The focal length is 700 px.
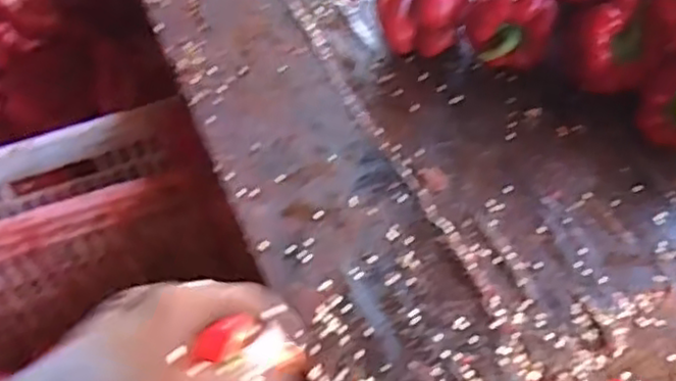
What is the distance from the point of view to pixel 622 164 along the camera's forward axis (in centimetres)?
58.7

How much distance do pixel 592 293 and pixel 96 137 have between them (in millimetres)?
539

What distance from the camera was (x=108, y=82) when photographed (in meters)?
0.985

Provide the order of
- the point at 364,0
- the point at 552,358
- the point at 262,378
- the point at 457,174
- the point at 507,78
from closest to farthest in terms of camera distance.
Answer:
1. the point at 262,378
2. the point at 552,358
3. the point at 457,174
4. the point at 507,78
5. the point at 364,0

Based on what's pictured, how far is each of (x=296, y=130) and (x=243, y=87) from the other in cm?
8.1

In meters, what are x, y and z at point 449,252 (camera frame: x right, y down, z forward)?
(0.089, 0.049, 0.552)

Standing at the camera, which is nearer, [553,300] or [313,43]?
[553,300]

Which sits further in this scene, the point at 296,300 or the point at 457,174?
the point at 457,174

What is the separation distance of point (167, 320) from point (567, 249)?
0.324m

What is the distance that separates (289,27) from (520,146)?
278 millimetres

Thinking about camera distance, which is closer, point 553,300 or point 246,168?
point 553,300

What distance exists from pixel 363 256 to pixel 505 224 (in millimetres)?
119

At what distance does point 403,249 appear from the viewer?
561 millimetres

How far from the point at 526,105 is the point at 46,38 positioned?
2.116 feet

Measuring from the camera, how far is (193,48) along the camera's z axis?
744mm

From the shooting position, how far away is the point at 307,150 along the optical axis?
0.639 m

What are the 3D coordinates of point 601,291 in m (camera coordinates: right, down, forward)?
(0.201, 0.077, 0.512)

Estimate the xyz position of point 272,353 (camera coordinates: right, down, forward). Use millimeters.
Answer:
(-32, 84, 368)

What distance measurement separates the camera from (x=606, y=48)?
593 mm

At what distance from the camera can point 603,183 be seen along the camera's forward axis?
1.888ft

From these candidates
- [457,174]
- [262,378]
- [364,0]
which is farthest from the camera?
[364,0]

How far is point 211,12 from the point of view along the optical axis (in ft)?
2.534

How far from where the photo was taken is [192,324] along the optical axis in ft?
1.164
